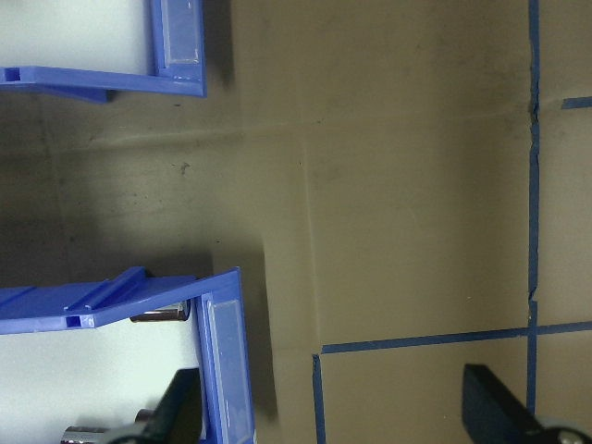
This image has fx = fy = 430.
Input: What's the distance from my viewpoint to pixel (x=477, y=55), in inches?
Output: I'd estimate 16.5 in.
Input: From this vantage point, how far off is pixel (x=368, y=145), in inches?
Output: 17.0 in.
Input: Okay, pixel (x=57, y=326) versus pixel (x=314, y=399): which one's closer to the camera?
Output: It looks like pixel (x=57, y=326) is nearer.
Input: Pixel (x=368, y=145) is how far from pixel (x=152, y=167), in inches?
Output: Somewhere around 8.6 in.
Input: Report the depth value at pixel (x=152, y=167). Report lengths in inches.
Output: About 17.0 in.
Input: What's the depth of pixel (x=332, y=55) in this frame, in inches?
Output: About 16.4 in from the camera.
